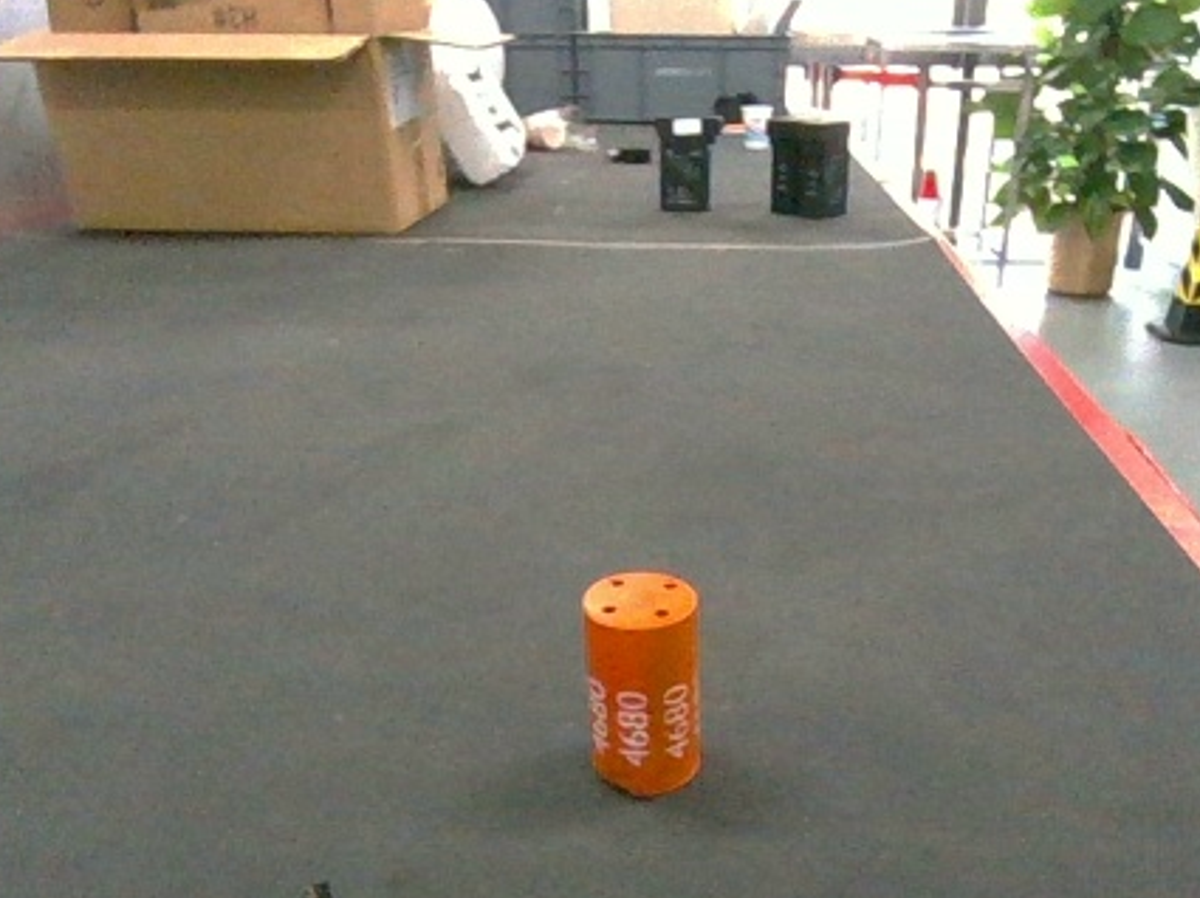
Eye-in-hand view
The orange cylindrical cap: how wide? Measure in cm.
4.2
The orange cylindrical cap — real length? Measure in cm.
8.8
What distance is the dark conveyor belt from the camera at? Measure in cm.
66.2
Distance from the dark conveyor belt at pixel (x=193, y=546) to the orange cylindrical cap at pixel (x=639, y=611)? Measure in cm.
36.5
